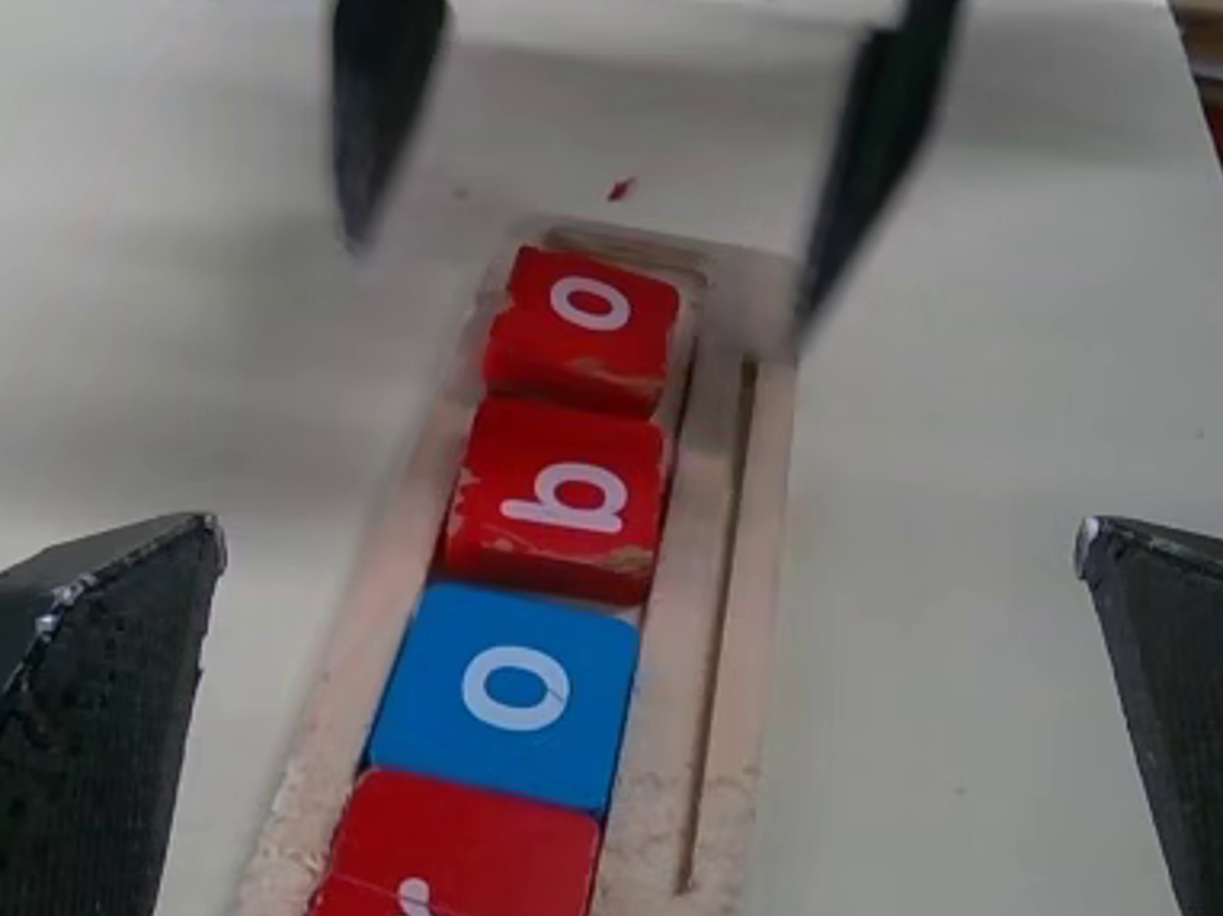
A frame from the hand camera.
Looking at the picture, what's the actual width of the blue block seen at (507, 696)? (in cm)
2.9cm.

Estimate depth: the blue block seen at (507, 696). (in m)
0.155m.

